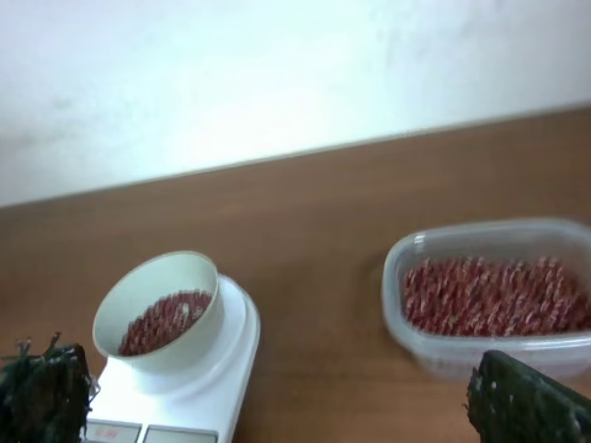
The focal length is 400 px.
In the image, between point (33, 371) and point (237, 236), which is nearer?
point (33, 371)

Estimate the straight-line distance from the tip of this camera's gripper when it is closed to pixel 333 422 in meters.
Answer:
0.258

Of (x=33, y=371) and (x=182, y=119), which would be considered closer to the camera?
(x=33, y=371)

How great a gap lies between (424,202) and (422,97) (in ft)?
0.617

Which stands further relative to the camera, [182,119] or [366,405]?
[182,119]

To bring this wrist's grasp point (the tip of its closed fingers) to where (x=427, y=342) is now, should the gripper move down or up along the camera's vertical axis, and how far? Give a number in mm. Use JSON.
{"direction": "down", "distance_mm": 47}

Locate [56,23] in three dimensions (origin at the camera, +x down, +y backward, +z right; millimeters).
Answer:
(-297, -585, -359)

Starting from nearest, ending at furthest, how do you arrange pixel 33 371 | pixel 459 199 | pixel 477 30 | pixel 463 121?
pixel 33 371 < pixel 459 199 < pixel 477 30 < pixel 463 121

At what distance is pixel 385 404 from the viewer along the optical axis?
31.8 centimetres

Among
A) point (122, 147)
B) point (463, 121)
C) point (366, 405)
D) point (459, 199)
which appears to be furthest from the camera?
point (122, 147)

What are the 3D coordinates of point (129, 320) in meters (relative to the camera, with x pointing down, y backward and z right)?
(0.098, -0.389, -0.163)

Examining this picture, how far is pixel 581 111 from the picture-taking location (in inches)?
21.60

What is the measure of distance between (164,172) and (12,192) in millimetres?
361

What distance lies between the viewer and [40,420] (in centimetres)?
7.5

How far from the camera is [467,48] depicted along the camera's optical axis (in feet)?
1.763

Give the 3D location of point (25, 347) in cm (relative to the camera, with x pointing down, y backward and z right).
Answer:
(15.6, -48.1, -33.3)

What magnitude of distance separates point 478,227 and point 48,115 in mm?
712

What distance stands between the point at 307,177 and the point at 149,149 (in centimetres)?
30.3

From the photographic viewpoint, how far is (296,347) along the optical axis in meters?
0.381

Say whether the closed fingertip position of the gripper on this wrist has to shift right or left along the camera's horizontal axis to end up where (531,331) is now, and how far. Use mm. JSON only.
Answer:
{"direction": "right", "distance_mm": 168}

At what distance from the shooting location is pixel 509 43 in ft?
1.727

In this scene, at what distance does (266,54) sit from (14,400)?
0.578m

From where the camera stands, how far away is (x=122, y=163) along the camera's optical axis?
0.736 meters

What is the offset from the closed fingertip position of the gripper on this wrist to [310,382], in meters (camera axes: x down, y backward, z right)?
(0.106, -0.254, 0.016)

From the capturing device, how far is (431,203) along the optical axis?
487 millimetres

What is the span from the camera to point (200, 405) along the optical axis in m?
0.334

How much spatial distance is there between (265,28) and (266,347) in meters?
0.426
